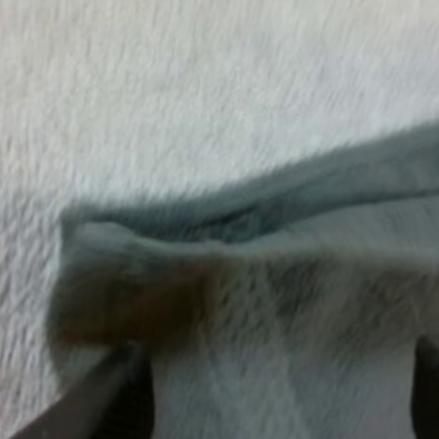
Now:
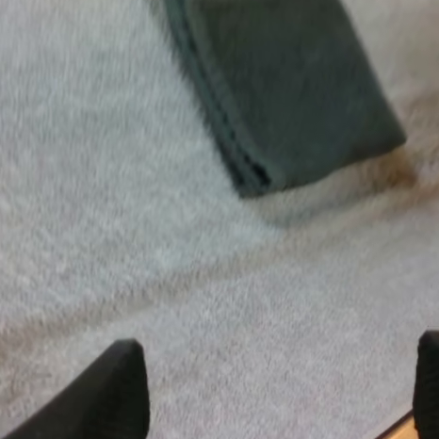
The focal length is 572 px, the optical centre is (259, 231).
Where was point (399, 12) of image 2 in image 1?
out of view
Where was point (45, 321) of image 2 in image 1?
out of view
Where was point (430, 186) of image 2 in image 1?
out of view
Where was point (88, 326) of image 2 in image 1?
out of view
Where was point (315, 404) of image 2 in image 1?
out of view
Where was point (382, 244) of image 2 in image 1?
out of view
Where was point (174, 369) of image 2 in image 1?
out of view
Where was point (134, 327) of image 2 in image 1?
out of view
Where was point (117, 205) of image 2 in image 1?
out of view
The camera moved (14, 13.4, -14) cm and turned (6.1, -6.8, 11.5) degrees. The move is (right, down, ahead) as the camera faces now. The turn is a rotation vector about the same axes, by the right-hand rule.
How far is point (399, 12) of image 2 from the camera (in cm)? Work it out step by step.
Match in image 1: out of view, so can't triangulate
Estimated depth ≈ 47.8 cm
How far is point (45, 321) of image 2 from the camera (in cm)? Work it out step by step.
Match in image 1: out of view, so can't triangulate
Estimated depth ≈ 28.4 cm
